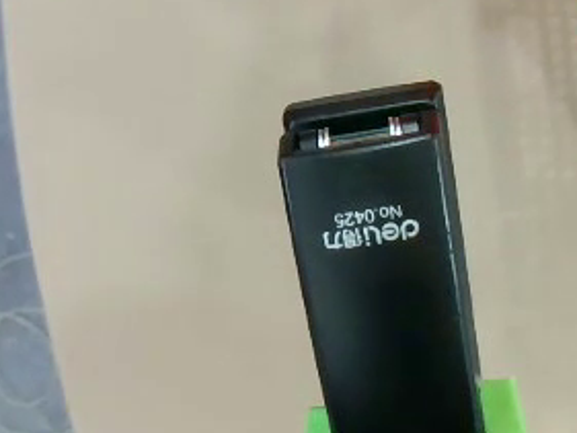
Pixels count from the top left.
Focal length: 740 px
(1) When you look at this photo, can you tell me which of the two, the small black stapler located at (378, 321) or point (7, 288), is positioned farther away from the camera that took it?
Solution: point (7, 288)
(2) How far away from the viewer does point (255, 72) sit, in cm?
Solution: 50.4 centimetres
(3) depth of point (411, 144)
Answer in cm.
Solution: 12.4 centimetres
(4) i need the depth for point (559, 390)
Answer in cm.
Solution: 54.2 centimetres
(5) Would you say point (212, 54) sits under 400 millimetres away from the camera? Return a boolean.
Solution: false
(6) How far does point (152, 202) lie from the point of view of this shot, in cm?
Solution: 50.6 centimetres
